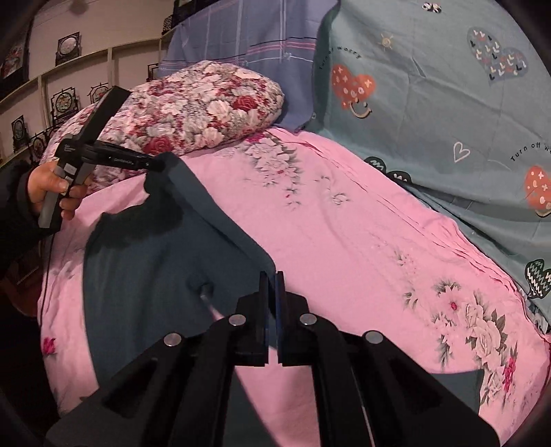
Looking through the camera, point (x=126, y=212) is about 32 centimeters away.
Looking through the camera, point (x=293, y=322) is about 8 centimeters away.
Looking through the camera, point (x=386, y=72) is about 37 centimeters away.
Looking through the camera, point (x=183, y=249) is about 28 centimeters away.
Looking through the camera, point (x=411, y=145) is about 42 centimeters away.
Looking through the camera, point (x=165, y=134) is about 44 centimeters away.
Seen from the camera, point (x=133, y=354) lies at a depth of 16 centimeters.
